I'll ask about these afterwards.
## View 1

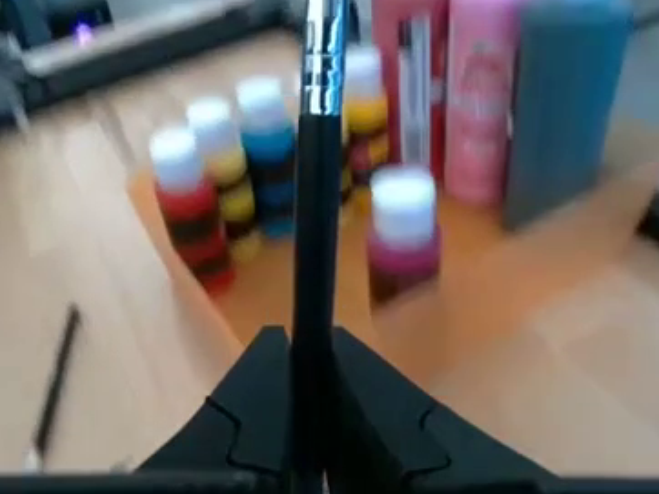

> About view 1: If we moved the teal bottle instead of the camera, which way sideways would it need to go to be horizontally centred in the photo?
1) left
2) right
1)
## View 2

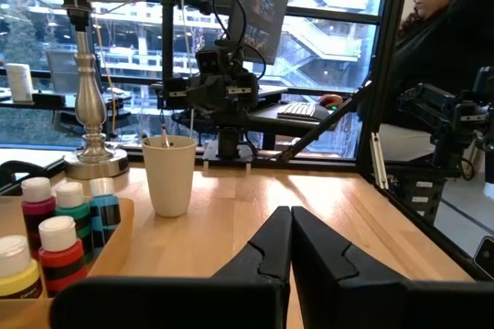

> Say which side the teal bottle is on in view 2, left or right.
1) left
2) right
1)
